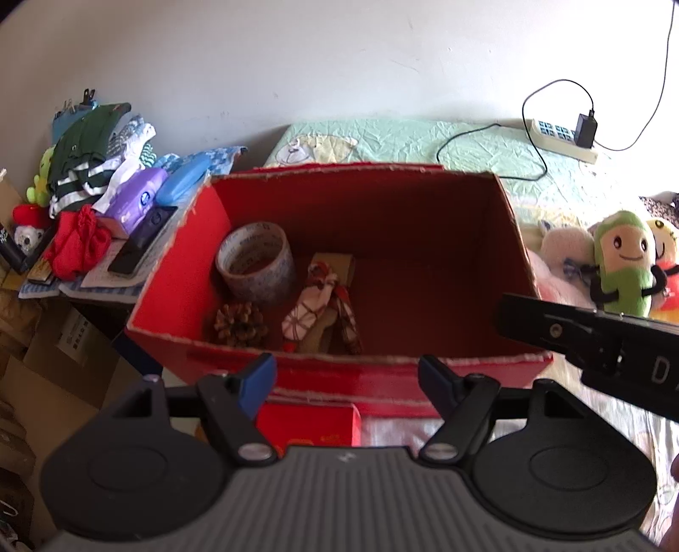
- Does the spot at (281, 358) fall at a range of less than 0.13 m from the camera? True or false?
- False.
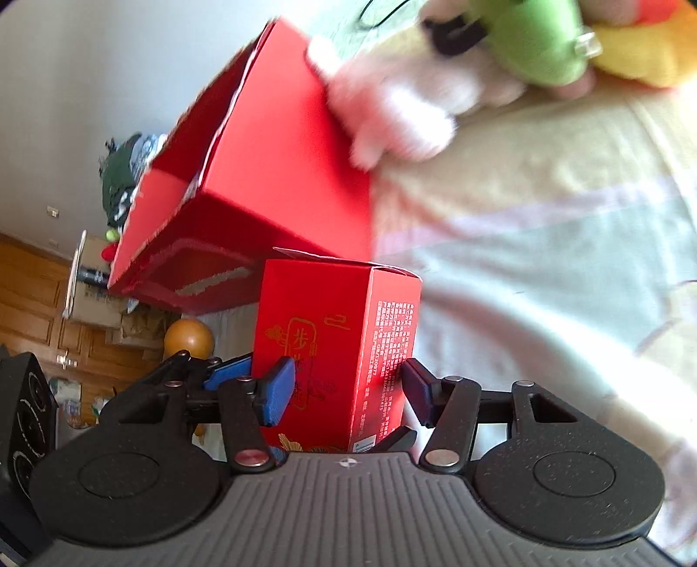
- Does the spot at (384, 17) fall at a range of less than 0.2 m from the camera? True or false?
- False.
